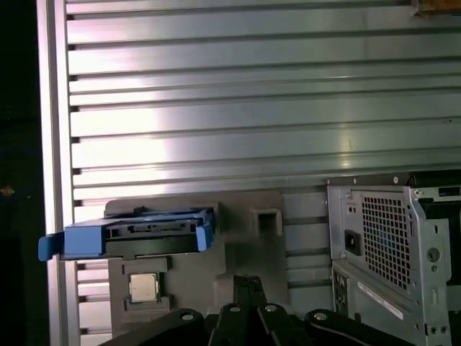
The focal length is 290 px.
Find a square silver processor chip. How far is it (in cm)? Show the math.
Position in the image: (142, 284)
Edges: (130, 287), (158, 287)
Apparent size = 158 − 130 = 28 px
Physical size ≈ 3.3 cm
Distance = focal length × physical size / apparent size = 290 × 3.3 / 28 = 34.2 cm
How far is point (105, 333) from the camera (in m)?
0.35
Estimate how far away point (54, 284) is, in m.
0.35
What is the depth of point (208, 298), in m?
0.35
